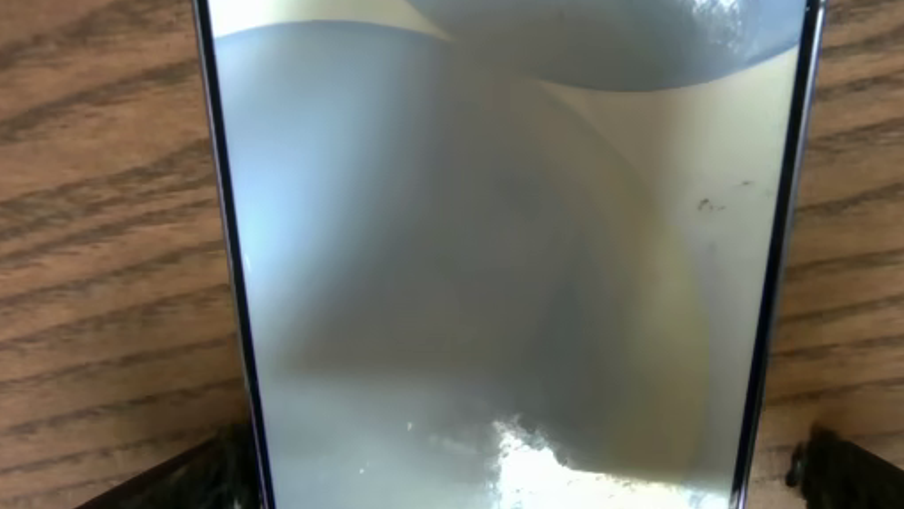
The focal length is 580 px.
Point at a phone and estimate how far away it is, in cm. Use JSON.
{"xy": [509, 109], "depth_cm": 7.8}
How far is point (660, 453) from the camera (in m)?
0.093
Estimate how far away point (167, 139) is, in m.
0.082
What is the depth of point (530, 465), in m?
0.094
